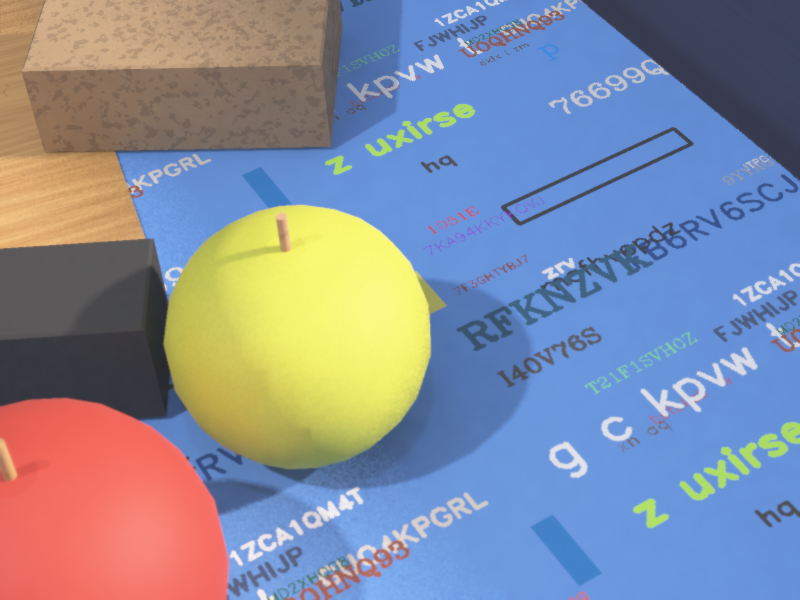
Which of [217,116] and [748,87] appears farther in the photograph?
[748,87]

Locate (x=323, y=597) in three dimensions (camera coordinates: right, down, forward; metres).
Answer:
(-0.018, 0.069, 0.360)

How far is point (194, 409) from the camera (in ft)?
1.192

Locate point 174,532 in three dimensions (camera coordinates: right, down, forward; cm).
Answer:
(-4.5, 4.6, 30.7)

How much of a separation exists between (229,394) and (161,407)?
5.0 centimetres

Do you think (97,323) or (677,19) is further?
(677,19)

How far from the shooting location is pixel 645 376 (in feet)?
1.317

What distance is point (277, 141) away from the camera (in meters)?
0.467

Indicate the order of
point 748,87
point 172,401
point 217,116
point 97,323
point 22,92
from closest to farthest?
point 97,323, point 172,401, point 217,116, point 22,92, point 748,87

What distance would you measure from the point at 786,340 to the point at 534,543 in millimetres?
93

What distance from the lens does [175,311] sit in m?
0.362

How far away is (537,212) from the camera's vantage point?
0.446m

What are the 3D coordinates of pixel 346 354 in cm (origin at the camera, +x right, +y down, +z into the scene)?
(-1.2, 1.2, 34.8)

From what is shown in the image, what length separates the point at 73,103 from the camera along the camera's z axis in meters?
0.459

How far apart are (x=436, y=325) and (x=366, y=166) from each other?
6.9 cm

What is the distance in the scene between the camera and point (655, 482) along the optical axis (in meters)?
0.378

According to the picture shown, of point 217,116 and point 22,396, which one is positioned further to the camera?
point 217,116

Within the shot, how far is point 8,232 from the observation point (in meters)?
0.451

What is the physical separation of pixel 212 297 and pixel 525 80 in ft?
0.567

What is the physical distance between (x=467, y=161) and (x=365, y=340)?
127mm

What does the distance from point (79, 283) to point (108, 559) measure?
0.354 feet

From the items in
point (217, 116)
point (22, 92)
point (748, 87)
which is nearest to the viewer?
point (217, 116)

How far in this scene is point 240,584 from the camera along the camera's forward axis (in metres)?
0.364
